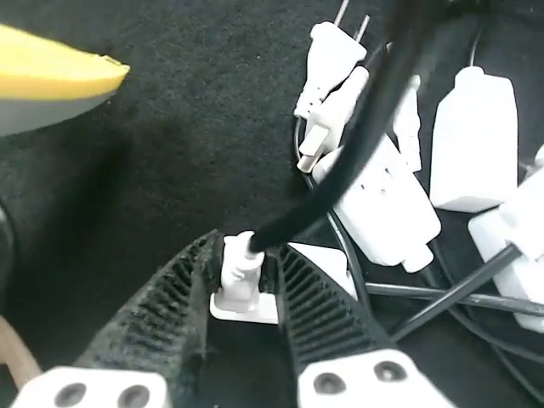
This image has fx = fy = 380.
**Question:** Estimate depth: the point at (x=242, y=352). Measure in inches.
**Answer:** 5.8 inches

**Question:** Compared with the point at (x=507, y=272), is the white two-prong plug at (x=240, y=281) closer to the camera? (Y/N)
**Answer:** Y

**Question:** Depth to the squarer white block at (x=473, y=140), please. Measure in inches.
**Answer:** 5.5 inches

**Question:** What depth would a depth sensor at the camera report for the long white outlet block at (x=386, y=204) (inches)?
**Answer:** 5.5 inches

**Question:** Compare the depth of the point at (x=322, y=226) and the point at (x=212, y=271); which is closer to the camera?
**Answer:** The point at (x=212, y=271)

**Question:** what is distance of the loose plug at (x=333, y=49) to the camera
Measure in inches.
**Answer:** 6.2 inches

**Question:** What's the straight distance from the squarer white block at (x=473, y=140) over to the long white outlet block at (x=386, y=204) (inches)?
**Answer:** 1.5 inches

